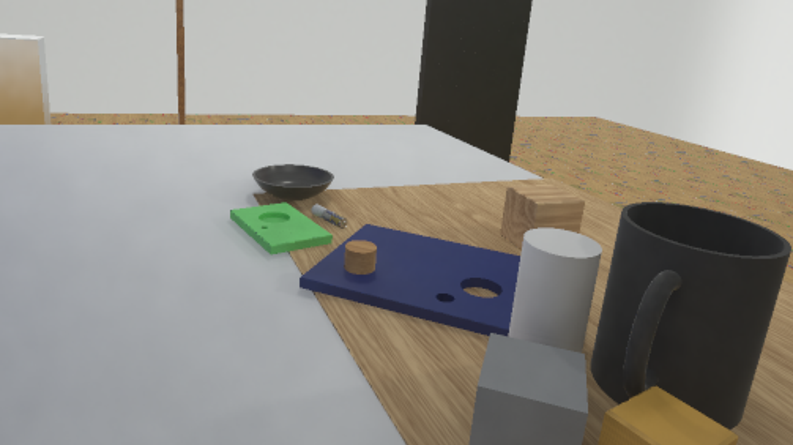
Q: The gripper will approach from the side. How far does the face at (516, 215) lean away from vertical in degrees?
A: 0 deg
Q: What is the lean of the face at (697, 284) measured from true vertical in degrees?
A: 0 deg
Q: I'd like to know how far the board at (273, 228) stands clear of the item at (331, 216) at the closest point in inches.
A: 0.6 inches
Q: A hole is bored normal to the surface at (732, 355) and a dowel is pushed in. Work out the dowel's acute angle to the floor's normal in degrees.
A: 90 deg
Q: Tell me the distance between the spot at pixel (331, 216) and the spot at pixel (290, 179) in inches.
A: 4.9 inches
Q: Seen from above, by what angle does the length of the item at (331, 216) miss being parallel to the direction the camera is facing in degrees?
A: 46 deg
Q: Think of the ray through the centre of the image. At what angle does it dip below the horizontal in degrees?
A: 21 deg
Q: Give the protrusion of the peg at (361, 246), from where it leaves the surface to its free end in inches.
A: 0.7 inches
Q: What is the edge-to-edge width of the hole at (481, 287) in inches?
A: 1.2 inches
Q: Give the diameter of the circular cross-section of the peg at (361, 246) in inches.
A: 0.9 inches
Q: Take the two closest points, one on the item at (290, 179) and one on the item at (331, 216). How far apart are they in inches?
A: 0.9 inches
